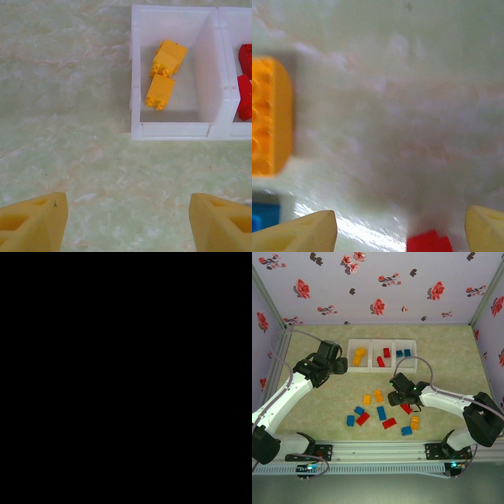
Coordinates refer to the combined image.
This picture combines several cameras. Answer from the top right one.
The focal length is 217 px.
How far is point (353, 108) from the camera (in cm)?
13.4
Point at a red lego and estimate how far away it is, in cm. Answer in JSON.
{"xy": [430, 249], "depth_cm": 11.5}
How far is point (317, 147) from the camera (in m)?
0.135
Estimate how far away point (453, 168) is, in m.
0.130
